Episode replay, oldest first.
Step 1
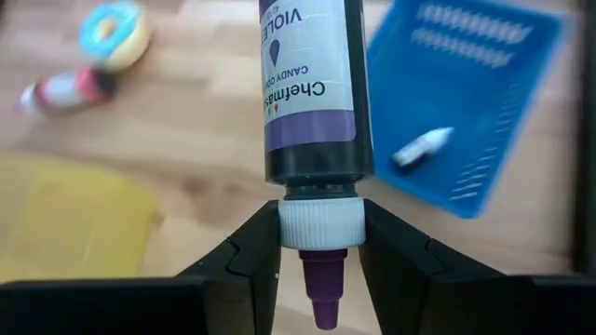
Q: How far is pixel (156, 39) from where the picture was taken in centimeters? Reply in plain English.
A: From the viewpoint of this photo, pixel (156, 39) is 36.1 centimeters away.
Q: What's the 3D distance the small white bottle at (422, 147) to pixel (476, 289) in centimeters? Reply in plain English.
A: A string stretched from the small white bottle at (422, 147) to pixel (476, 289) would measure 20.9 centimeters.
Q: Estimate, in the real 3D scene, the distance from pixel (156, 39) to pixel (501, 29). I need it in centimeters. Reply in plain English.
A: Going straight from pixel (156, 39) to pixel (501, 29) covers 35.1 centimeters.
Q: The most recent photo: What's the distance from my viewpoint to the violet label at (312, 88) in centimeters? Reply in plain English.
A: Seen from the camera, the violet label at (312, 88) lies at a depth of 9.1 centimeters.
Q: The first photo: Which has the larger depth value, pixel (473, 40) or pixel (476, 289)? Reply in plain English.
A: Given pixel (473, 40) and pixel (476, 289), the farther one from the lens is pixel (473, 40).
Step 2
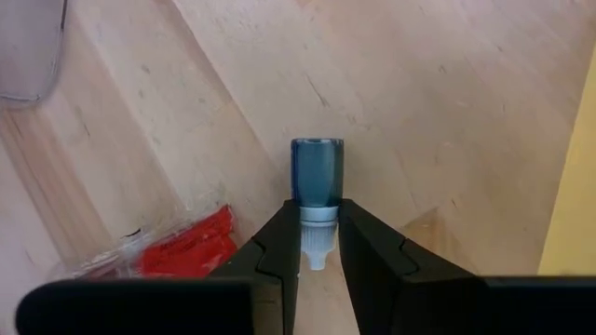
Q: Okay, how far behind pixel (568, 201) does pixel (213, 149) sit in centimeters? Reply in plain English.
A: How much farther pixel (213, 149) is than pixel (568, 201) from the camera: 3.1 centimeters.
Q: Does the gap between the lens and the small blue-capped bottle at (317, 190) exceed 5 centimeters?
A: Yes.
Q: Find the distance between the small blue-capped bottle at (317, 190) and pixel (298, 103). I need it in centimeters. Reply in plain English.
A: Straight-line distance, the small blue-capped bottle at (317, 190) to pixel (298, 103): 3.7 centimeters.
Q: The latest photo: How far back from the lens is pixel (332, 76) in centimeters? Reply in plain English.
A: The photo places pixel (332, 76) at a depth of 11.8 centimeters.
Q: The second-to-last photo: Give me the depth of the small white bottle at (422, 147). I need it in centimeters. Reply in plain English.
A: The camera is separated from the small white bottle at (422, 147) by 24.1 centimeters.
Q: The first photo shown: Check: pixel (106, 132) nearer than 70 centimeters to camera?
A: Yes.
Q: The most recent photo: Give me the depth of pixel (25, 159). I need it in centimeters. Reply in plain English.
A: The camera's distance to pixel (25, 159) comes out to 15.5 centimeters.
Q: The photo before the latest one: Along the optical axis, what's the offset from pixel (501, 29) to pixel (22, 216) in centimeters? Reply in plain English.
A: Subtracting the depth of pixel (501, 29) from that of pixel (22, 216) gives 11.8 centimeters.
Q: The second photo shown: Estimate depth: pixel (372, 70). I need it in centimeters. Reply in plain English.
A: Pixel (372, 70) appears at a camera distance of 11.4 centimeters.
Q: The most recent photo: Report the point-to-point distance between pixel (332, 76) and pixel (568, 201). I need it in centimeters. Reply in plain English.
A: Measured in 3D, the distance from pixel (332, 76) to pixel (568, 201) is 9.1 centimeters.
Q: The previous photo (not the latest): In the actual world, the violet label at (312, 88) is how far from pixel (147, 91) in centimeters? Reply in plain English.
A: The direct distance between the violet label at (312, 88) and pixel (147, 91) works out to 31.4 centimeters.
